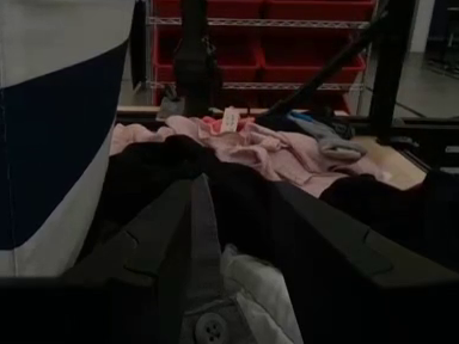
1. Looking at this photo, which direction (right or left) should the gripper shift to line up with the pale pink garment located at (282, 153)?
Right.
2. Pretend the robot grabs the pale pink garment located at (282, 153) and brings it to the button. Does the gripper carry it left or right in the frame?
Left.
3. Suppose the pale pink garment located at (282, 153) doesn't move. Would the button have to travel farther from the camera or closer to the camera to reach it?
Farther.
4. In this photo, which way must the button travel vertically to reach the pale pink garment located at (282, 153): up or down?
Up.
